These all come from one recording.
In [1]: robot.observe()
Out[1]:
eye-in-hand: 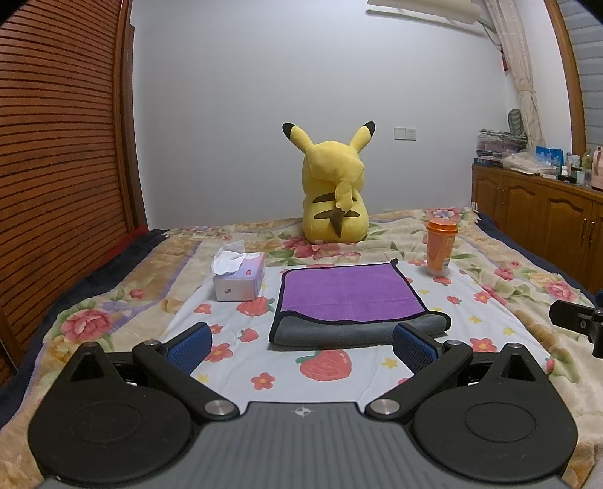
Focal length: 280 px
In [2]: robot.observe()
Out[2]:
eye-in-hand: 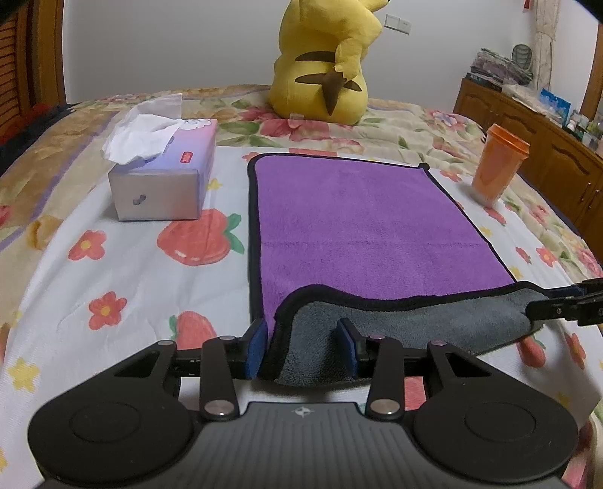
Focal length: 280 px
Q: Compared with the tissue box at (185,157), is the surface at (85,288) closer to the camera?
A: Yes.
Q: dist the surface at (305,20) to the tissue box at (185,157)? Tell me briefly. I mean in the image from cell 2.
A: About 46.0 cm, straight-line.
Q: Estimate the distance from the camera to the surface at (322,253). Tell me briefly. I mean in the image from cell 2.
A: Estimated at 24.0 cm.
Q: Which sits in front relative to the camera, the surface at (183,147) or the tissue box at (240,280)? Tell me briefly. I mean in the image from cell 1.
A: Looks like the tissue box at (240,280).
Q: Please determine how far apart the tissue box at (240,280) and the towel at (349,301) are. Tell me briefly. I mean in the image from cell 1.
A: Approximately 22.7 cm.
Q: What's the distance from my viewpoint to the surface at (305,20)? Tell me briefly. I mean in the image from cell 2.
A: It's about 41.8 cm away.
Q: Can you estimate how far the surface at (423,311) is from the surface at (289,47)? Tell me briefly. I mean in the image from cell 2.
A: Just about 63.3 cm.
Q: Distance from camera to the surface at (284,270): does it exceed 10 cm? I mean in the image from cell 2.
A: Yes.
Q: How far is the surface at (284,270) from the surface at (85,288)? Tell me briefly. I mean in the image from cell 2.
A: Around 16.5 cm.
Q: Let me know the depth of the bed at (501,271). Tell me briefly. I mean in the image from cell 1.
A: Depth: 67.4 cm.
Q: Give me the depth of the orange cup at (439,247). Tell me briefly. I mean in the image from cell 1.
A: Roughly 61.3 cm.
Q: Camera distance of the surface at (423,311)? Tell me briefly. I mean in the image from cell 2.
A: 19.2 cm.
